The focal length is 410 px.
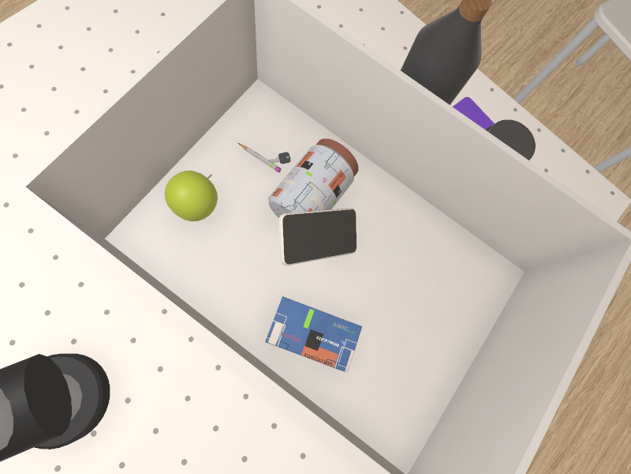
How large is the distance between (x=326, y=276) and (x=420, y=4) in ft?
4.959

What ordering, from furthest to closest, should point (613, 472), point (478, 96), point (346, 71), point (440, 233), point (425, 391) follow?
point (613, 472), point (478, 96), point (440, 233), point (425, 391), point (346, 71)

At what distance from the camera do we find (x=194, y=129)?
666 mm

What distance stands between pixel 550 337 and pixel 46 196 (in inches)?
24.71

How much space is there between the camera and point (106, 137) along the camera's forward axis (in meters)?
0.495

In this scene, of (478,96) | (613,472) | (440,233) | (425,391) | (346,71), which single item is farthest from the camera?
(613,472)

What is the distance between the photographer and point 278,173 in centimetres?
70.2

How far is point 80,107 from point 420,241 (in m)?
0.620

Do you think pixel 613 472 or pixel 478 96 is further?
pixel 613 472

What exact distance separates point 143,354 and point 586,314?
59.2cm

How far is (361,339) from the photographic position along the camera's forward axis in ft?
2.117

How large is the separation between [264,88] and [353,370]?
1.676 ft

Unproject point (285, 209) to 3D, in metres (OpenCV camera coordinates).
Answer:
(-0.045, -0.041, 0.611)

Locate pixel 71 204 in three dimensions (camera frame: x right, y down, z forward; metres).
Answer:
(-0.308, -0.041, 0.518)

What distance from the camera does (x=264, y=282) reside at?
65.2 centimetres

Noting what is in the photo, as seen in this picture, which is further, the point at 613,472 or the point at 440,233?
the point at 613,472

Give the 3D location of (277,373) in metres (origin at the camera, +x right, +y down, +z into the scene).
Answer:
(-0.058, 0.205, 0.619)

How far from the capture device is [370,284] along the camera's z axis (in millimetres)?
669

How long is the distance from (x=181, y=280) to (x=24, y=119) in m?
0.381

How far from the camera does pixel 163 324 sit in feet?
2.040

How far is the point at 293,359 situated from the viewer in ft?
2.054

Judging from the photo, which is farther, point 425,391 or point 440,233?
point 440,233

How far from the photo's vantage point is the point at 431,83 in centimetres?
52.6
